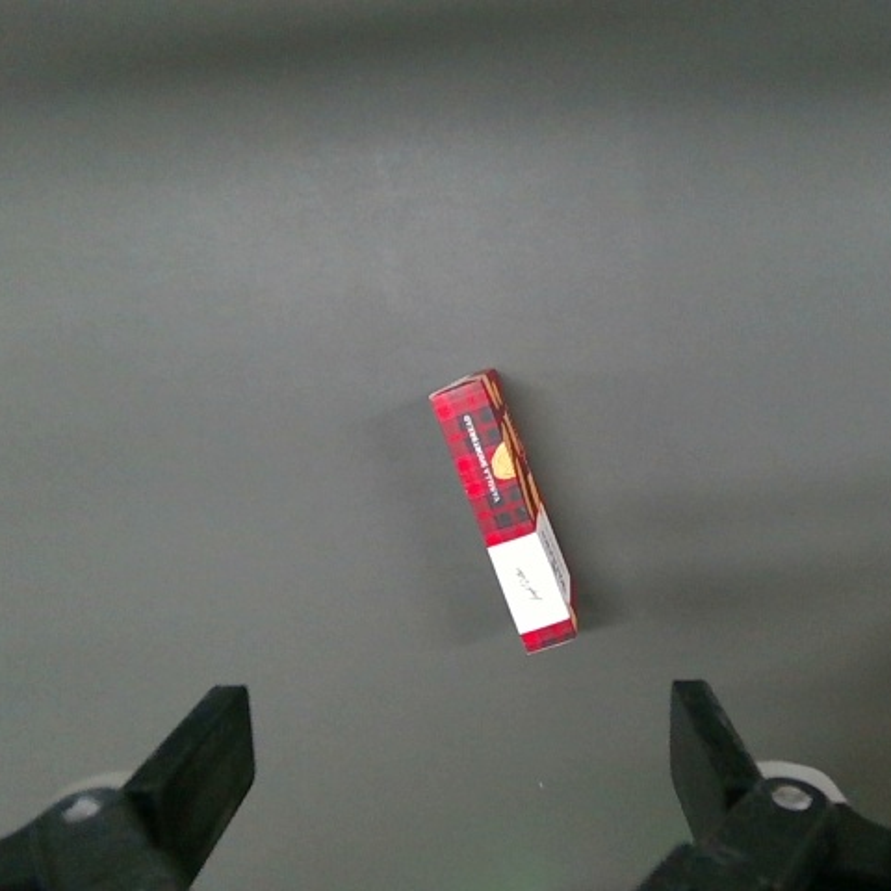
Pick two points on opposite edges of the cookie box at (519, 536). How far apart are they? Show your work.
Real size ~ 21.4 cm
Opposite edges: (460, 381), (560, 643)
Size in pixels = sqrt((560 - 460)**2 + (643 - 381)**2) = 280 px
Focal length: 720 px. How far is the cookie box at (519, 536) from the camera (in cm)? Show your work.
Distance = focal length * real size / size in pixels = 720 * 21.4 / 280 = 55.0 cm
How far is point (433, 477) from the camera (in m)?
0.64
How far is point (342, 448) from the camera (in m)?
0.64
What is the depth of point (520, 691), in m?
0.67
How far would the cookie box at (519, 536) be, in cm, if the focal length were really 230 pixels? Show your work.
Distance = focal length * real size / size in pixels = 230 * 21.4 / 280 = 17.6 cm
